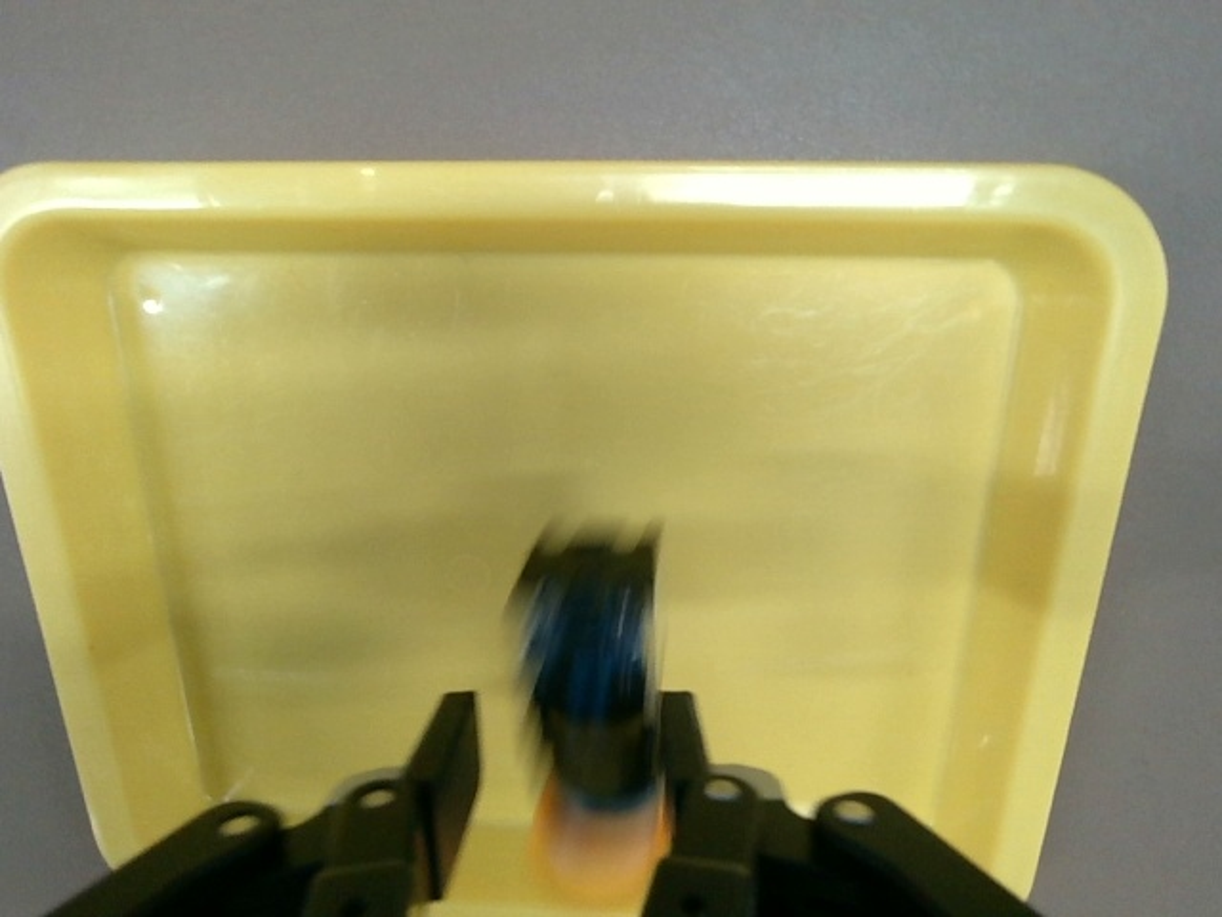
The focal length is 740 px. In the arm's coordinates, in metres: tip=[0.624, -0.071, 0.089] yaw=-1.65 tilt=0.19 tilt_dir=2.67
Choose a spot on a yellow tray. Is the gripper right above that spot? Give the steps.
Yellow tray: at (308, 396)
Spot straight below the gripper: (566, 730)
Error right in the picture ~ -0.095 m
Error up in the picture ~ 0.057 m
Picture right, in the arm's axes = (cos(yaw), sin(yaw)) = (cos(-1.65), sin(-1.65)) = (-0.079, -0.997)
Picture up, in the arm's axes = (-sin(yaw), cos(yaw)) = (0.997, -0.079)
Move = error right * picture right + error up * picture up = -0.095 * (-0.079, -0.997) + 0.057 * (0.997, -0.079) = (0.064, 0.090) m
New position = tip + move = (0.624, -0.071) + (0.064, 0.090) = (0.688, 0.019) m
Distance to move = sqrt(0.064**2 + 0.090**2) = 0.110 m
Lined up (within 0.02 m)? 0.110 >= 0.02, so no
